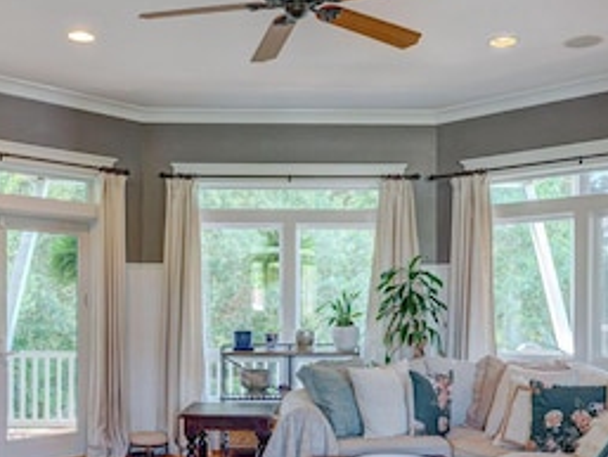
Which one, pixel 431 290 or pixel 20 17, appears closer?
pixel 20 17

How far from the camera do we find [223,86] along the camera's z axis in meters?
5.80

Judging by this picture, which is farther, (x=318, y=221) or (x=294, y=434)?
(x=318, y=221)

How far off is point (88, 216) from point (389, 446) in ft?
10.6

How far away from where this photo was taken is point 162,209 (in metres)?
6.32

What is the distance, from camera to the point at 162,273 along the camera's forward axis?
6206mm

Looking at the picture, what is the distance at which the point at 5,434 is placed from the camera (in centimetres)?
550

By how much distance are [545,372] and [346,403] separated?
51.6 inches

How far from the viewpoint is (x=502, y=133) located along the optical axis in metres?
6.09

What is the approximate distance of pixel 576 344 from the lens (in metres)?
5.58

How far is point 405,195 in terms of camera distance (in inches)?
245

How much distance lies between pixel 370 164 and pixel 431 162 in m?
0.56

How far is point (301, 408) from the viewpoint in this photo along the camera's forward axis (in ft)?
14.3

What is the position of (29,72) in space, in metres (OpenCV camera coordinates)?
(-2.03, -1.12, 5.49)

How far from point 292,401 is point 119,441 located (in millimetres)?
2042

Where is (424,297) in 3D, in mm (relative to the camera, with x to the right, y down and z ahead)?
(1026, 600, 5960)

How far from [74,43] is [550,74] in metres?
3.43

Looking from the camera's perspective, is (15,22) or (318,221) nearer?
(15,22)

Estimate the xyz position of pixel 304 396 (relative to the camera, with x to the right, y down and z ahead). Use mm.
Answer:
(1, 1139, 4649)

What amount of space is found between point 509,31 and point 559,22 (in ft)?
0.99

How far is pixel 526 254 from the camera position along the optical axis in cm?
595
